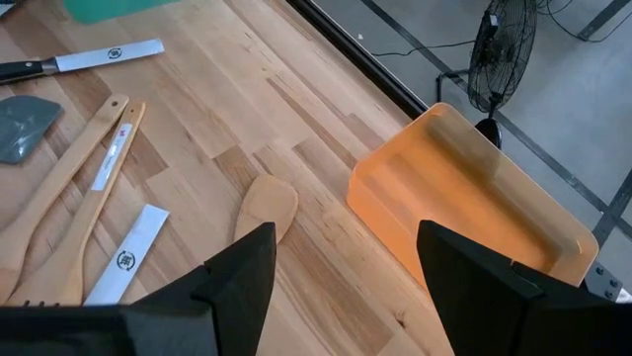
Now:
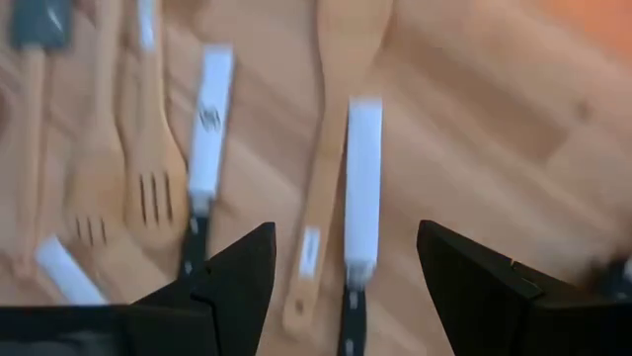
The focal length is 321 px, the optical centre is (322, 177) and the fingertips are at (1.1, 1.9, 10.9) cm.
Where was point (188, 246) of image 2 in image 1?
out of view
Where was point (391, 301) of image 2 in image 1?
out of view
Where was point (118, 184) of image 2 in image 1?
out of view
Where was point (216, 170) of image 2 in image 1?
[118, 299]
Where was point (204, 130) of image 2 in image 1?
[117, 267]
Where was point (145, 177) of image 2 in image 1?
[33, 302]
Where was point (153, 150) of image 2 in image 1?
[56, 276]
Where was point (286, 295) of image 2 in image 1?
out of view
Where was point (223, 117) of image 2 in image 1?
[141, 260]
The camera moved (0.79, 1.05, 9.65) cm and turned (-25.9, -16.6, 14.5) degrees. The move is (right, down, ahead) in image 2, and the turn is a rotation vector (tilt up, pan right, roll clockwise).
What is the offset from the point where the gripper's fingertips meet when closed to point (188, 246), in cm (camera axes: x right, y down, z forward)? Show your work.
Same point in image 1: out of view, so can't triangulate
Estimated depth: about 26.2 cm
Right of the camera = (x - centre x) * depth / focal length = (188 - 322) * 26.2 / 321 = -10.9 cm
Down from the camera = (y - centre y) * depth / focal length = (246 - 177) * 26.2 / 321 = 5.6 cm
Offset = (right, down, depth) - fingertips = (-10.9, 5.6, 26.2) - (1.1, 1.9, 10.9) = (-12.0, 3.7, 15.3) cm
Between the fingers? no
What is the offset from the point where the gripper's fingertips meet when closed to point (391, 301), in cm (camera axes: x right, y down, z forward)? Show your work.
Same point in image 1: out of view, so can't triangulate
Estimated depth: about 25.3 cm
Right of the camera = (x - centre x) * depth / focal length = (391 - 322) * 25.3 / 321 = 5.4 cm
Down from the camera = (y - centre y) * depth / focal length = (301 - 177) * 25.3 / 321 = 9.8 cm
Offset = (right, down, depth) - fingertips = (5.4, 9.8, 25.3) - (1.1, 1.9, 10.9) = (4.3, 7.9, 14.4) cm
Between the fingers? no
